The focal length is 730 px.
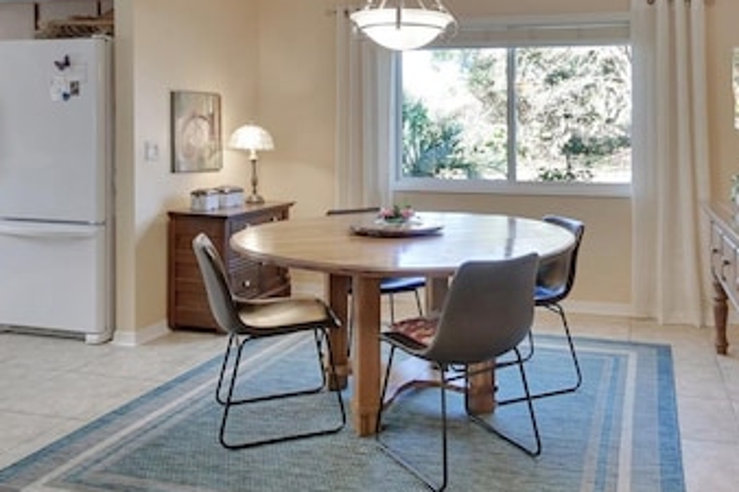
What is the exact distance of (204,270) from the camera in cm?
297

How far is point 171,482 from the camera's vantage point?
8.69 ft

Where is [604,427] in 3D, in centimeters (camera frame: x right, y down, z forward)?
(100, 77, 296)

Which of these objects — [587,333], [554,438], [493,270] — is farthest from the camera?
[587,333]

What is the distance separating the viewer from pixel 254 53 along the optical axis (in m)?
5.74

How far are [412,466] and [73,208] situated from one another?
286cm

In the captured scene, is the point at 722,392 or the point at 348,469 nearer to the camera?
the point at 348,469

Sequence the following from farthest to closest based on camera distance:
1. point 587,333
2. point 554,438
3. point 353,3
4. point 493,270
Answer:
point 353,3, point 587,333, point 554,438, point 493,270

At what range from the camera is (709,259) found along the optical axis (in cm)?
422

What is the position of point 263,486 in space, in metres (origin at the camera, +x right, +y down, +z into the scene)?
(-0.35, 0.83, 2.58)

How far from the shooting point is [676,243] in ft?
15.2

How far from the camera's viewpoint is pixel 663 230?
4.64m

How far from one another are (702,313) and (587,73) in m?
1.83

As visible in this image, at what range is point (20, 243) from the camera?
476cm

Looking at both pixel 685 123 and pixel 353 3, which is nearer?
pixel 685 123

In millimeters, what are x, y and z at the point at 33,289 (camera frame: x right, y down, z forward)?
(-1996, 273, 4755)

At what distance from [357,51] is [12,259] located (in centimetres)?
262

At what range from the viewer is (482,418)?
3135mm

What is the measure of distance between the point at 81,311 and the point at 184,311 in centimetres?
58

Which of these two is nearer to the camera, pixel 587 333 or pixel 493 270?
pixel 493 270

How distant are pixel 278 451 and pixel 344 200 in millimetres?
2883

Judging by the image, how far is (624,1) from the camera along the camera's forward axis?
186 inches

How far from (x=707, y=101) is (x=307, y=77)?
9.49ft
